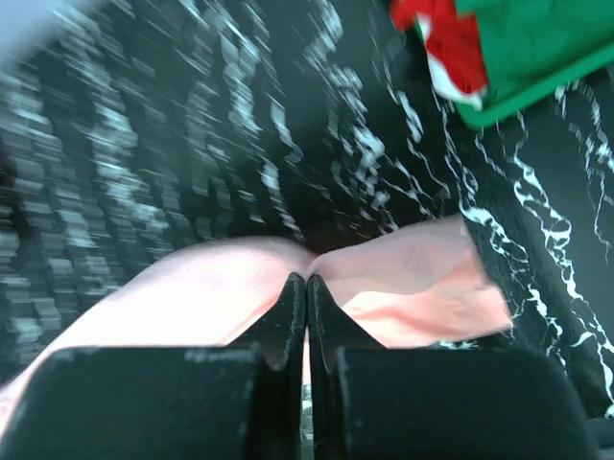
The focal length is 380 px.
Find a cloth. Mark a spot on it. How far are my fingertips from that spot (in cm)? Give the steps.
Where the fingertips would meet: pixel (306, 283), depth ≈ 14.9 cm
Cloth: pixel (451, 35), depth ≈ 31.7 cm
Ahead = object depth − fingertip depth = 31.7 − 14.9 = 16.8 cm
Right of the fingertips ≈ 12.2 cm
Down from the fingertips ≈ -18.9 cm
Distance = √(ahead² + right² + down²) = √(16.8² + 12.2² + (-18.9)²) = 28.1 cm
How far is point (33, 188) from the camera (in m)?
0.58
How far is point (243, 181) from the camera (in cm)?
47.2
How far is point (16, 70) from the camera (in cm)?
57.7
